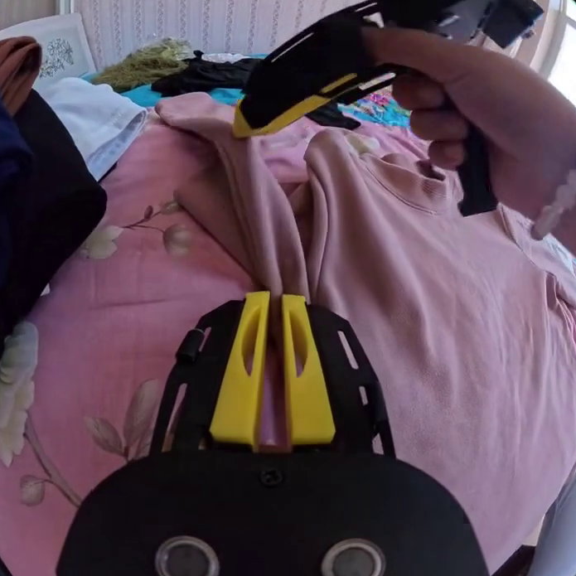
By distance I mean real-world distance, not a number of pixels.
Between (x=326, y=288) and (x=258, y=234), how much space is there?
0.065 metres

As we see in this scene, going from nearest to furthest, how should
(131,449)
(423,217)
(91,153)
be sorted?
(131,449) → (91,153) → (423,217)

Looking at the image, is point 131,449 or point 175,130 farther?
point 175,130

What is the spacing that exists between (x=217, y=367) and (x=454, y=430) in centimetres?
18.7

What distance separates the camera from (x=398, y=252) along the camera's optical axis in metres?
0.197

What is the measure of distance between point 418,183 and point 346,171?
146 millimetres

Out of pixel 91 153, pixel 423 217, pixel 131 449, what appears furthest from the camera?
pixel 423 217

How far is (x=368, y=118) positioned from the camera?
488 millimetres

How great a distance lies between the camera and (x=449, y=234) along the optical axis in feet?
0.849

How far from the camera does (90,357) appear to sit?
4.93 inches

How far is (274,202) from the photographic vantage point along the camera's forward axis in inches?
6.93

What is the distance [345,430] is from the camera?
0.061 meters

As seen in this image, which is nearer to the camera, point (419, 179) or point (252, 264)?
point (252, 264)

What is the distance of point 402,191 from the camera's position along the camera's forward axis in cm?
27.8

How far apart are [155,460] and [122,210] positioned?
23.0 cm

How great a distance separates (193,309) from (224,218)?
0.266 ft

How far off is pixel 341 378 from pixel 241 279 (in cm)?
11.8

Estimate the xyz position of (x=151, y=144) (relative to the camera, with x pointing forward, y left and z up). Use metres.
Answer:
(0.244, 0.178, 0.191)

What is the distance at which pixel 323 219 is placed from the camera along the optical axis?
188 mm

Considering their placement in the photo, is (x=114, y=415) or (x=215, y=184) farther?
(x=215, y=184)

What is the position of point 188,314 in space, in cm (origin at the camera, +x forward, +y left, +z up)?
(15.5, 7.0, -1.8)

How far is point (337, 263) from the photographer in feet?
0.611

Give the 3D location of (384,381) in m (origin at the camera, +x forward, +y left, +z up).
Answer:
(0.151, -0.069, -0.066)
